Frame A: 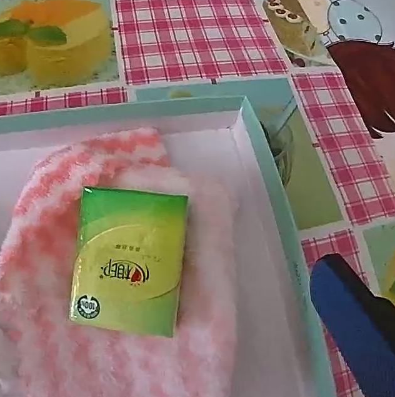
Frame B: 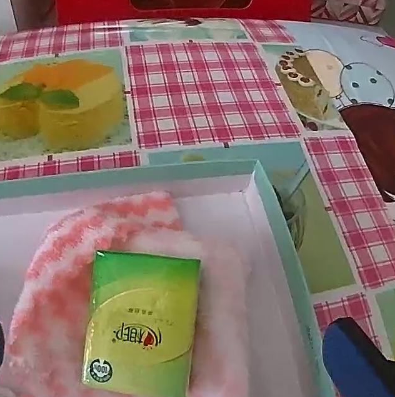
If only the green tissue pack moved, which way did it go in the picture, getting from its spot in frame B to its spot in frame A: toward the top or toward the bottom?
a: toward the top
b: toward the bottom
a
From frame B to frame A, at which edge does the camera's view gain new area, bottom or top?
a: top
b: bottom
b
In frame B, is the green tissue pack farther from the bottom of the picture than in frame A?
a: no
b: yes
a
